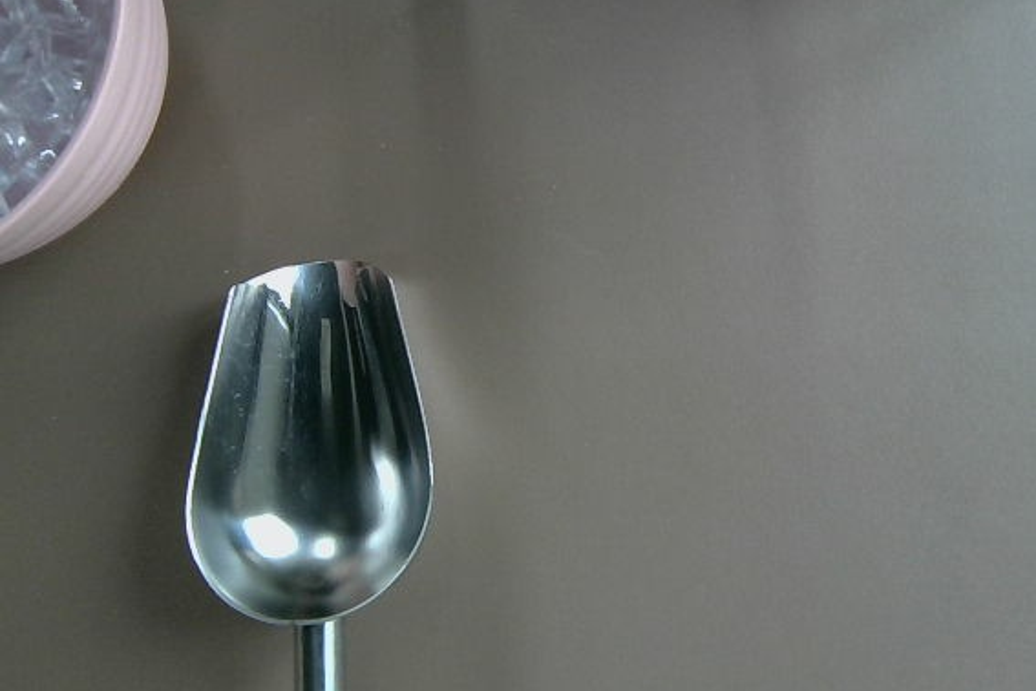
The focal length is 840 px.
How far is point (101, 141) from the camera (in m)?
0.298
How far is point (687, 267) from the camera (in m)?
0.369
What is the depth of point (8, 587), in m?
0.367
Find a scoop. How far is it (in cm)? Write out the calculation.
Location: (313, 467)
Opposite edges: (188, 477), (428, 517)
Apparent size = sqrt((428 - 188)^2 + (517 - 477)^2) = 243 px
Real size: about 9.7 cm
Distance from the camera = focal length * real size / apparent size = 840 * 9.7 / 243 = 33.5 cm
